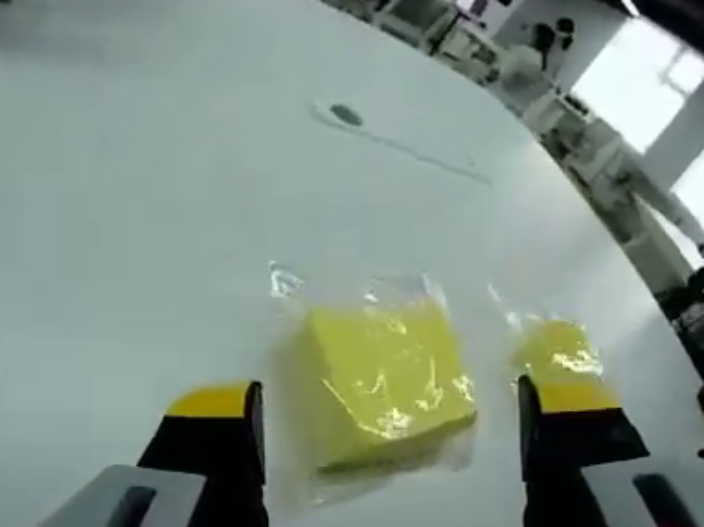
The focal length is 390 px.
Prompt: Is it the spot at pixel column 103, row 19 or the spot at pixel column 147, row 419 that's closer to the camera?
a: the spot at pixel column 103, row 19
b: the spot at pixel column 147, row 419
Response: b: the spot at pixel column 147, row 419

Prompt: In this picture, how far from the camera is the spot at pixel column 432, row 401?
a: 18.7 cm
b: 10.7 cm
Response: a: 18.7 cm

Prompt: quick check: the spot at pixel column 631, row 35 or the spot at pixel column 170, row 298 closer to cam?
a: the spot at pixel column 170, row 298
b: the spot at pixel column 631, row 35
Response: a: the spot at pixel column 170, row 298

